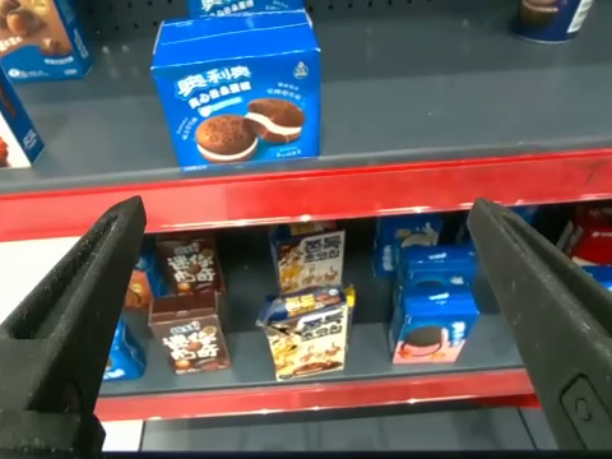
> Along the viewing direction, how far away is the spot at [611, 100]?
~38.0cm.
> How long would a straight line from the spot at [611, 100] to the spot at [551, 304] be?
~37.7cm.
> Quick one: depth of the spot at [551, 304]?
~9.1cm.
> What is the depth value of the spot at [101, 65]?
~45.2cm.
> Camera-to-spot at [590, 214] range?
~68.9cm.
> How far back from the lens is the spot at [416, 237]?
~69.0cm.
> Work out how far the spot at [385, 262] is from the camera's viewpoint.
~71.8cm.
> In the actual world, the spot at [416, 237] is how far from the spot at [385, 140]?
~38.0cm.
